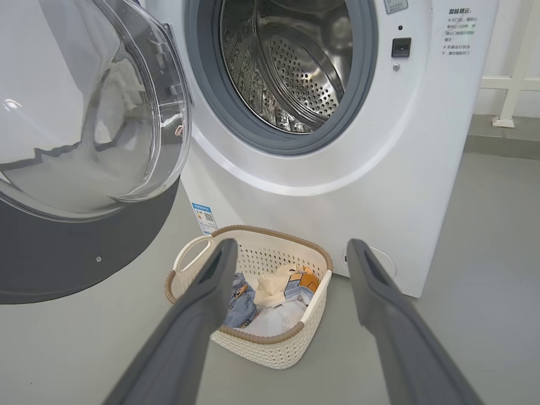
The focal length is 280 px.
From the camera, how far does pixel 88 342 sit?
57.3 cm

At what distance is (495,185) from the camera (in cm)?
79.9

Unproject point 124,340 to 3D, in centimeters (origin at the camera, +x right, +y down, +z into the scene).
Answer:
(-29.4, 27.8, 56.5)

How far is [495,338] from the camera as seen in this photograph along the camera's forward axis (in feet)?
1.47

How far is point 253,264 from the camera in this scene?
0.64 metres

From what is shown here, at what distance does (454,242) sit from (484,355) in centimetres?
27.8

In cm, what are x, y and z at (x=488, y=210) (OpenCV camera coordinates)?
(58.7, 2.2, 71.7)

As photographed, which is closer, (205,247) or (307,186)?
(307,186)

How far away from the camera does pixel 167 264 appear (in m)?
0.73

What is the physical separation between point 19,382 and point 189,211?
55.1cm

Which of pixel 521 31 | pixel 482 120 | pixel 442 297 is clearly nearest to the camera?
pixel 442 297

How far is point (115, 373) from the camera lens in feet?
1.68

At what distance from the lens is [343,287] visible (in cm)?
58.2

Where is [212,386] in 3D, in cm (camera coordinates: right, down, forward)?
(-9.7, 30.8, 46.6)

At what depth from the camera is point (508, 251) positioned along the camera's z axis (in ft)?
1.95

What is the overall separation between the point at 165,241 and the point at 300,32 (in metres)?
0.67

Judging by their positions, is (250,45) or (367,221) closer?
(367,221)

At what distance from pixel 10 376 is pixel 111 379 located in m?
0.23

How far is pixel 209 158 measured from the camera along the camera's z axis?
585 mm

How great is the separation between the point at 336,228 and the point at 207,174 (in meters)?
0.30

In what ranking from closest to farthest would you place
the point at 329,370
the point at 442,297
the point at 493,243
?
1. the point at 329,370
2. the point at 442,297
3. the point at 493,243

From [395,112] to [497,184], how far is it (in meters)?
0.68

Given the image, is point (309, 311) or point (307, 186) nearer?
point (309, 311)
